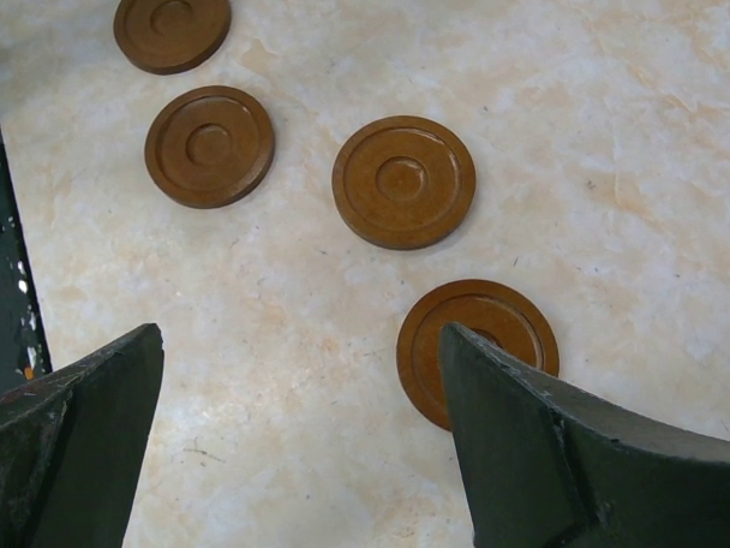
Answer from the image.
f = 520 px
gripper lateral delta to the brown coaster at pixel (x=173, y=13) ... Left: 12.4 centimeters
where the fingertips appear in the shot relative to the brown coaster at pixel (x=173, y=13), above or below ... Below
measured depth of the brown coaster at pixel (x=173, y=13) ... 47.6 centimeters
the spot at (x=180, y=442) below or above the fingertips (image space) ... Below
